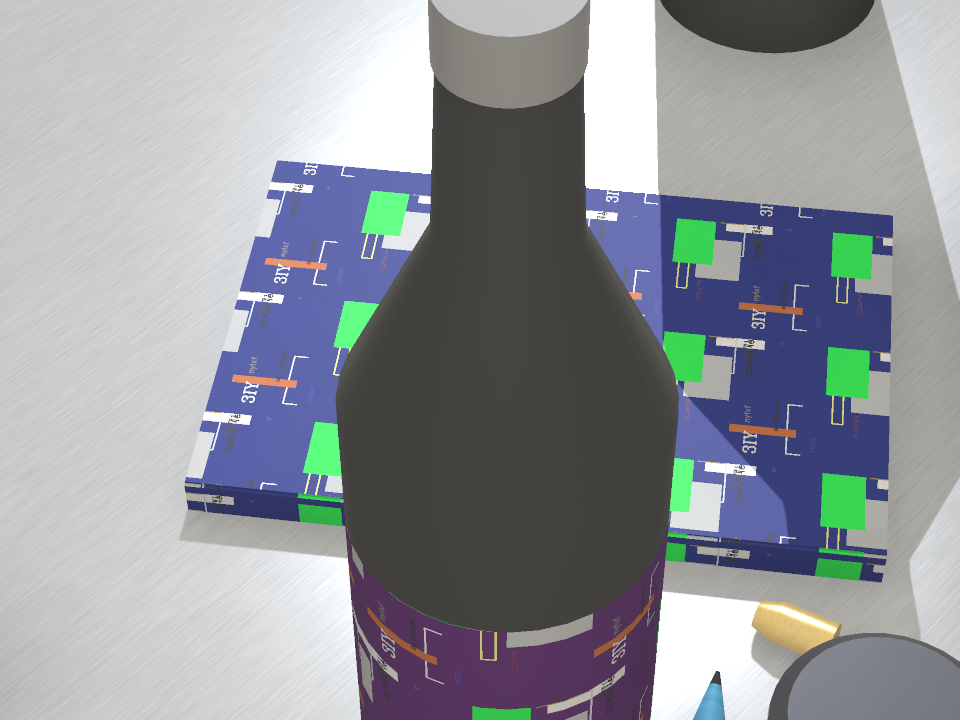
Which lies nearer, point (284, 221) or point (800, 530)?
point (800, 530)

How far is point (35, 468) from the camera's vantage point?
720mm

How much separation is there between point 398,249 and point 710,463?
139mm

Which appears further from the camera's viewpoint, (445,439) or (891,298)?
(891,298)

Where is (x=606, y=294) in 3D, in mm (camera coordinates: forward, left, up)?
(460, -26, 14)

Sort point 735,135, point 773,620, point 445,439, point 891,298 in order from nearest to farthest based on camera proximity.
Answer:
point 445,439 → point 773,620 → point 891,298 → point 735,135

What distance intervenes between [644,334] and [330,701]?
0.23 meters

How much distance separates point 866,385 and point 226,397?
0.682 ft

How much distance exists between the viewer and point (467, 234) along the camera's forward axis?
0.44 m

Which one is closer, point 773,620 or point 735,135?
point 773,620

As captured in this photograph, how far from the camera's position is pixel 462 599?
1.601ft

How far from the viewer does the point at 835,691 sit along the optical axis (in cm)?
50.3

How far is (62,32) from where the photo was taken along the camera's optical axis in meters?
0.87

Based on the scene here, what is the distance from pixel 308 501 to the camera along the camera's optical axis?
0.70 meters

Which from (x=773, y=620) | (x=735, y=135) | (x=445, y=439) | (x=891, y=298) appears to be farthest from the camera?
(x=735, y=135)

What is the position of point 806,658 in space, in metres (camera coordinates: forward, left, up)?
(0.511, -0.075, -0.068)

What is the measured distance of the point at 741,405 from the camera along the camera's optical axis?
71.9 cm

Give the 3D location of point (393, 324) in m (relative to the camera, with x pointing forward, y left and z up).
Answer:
(0.466, 0.018, 0.007)

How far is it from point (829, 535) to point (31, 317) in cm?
28.2

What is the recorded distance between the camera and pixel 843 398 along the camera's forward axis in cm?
72.1

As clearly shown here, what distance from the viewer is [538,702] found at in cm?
51.7

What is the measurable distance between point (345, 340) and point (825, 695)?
0.28 meters

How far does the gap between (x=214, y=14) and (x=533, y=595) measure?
0.45 metres
